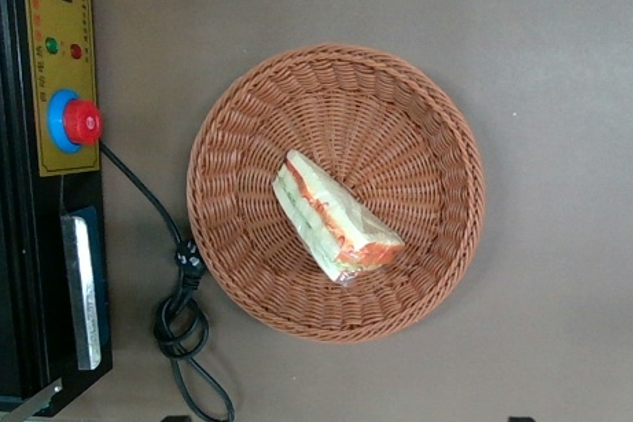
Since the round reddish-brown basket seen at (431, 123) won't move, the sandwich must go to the right in the image to meet it.
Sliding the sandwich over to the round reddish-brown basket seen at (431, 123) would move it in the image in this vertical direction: up.
